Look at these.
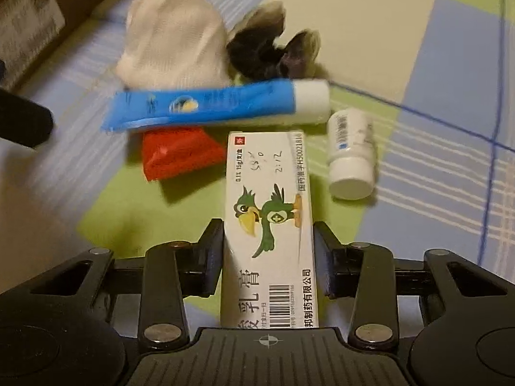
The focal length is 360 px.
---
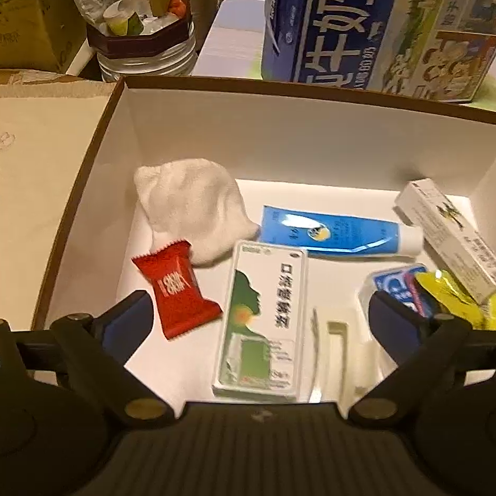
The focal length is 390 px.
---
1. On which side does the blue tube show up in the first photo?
Left.
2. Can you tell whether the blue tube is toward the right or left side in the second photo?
Right.
